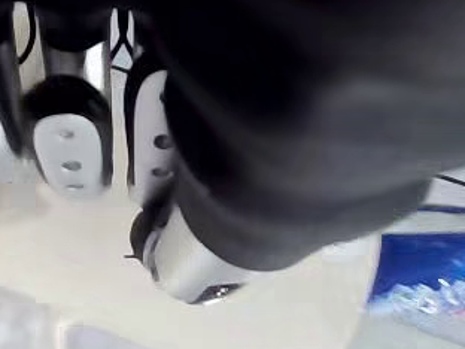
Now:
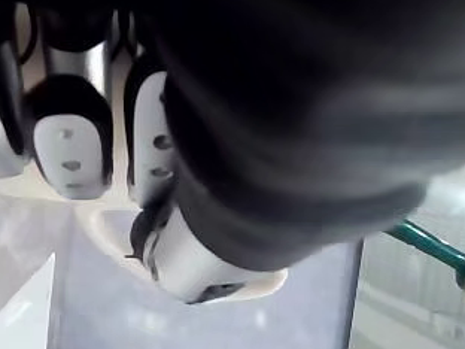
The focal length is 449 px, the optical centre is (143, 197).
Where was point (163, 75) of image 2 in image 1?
on the gripper
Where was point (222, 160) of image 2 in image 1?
on the gripper
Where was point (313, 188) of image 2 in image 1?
on the gripper
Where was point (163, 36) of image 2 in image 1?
on the gripper
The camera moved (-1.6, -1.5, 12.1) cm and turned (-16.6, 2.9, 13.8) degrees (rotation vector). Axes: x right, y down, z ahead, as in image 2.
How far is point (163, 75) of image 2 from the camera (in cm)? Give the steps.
Same point in image 1: it moves with the camera, so can't triangulate
Estimated depth ≈ 9.0 cm
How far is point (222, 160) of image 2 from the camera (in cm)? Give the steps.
Same point in image 1: it moves with the camera, so can't triangulate
Estimated depth ≈ 8.0 cm
